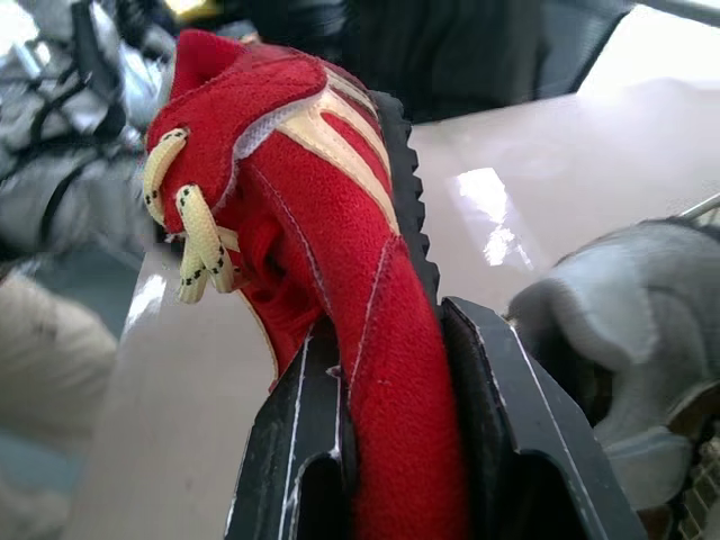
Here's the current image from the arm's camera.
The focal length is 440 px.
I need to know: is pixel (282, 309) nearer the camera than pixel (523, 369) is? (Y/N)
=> N
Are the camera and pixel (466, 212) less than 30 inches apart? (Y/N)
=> Y
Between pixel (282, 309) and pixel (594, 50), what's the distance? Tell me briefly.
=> The straight-line distance between pixel (282, 309) and pixel (594, 50) is 29.4 inches.
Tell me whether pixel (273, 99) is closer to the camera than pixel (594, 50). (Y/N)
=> Y
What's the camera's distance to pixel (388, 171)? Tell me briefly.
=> The depth at pixel (388, 171) is 4.3 inches.
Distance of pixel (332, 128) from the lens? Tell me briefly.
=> The camera sees pixel (332, 128) at a depth of 3.7 inches.
